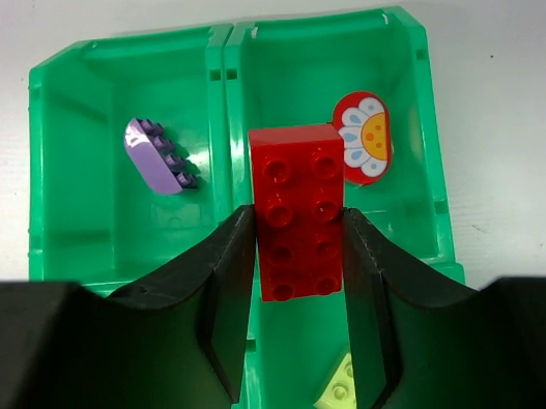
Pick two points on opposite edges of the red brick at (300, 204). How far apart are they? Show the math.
True size ≈ 6.3 cm
Edges: (295, 127), (307, 295)
Apparent size = √((307 − 295)² + (295 − 127)²) = 168 px
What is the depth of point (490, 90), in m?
0.309
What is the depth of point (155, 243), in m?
0.305
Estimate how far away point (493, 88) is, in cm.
30.9
